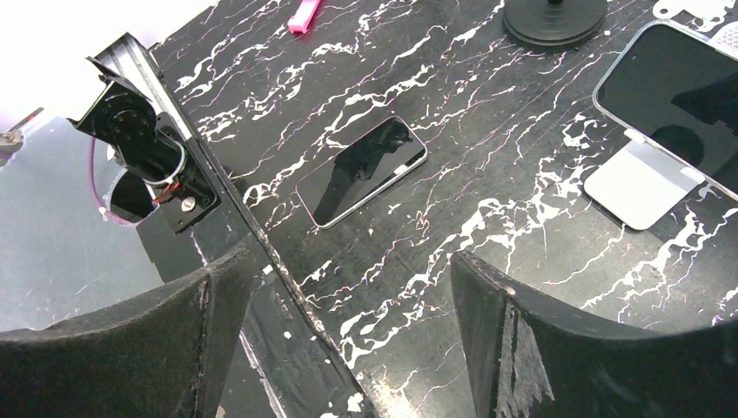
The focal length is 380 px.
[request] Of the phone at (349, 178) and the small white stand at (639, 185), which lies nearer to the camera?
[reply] Pretty sure it's the small white stand.
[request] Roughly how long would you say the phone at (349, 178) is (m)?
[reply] That's around 0.146 meters.
